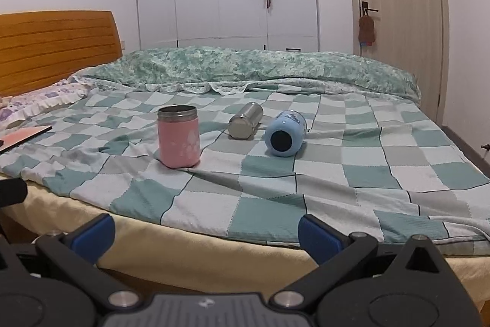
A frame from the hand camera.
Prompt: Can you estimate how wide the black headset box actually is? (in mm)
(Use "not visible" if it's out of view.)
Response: not visible

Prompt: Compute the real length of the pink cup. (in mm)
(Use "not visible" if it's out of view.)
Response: 125

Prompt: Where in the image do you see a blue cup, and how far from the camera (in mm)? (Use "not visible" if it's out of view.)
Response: <284, 133>, 543mm

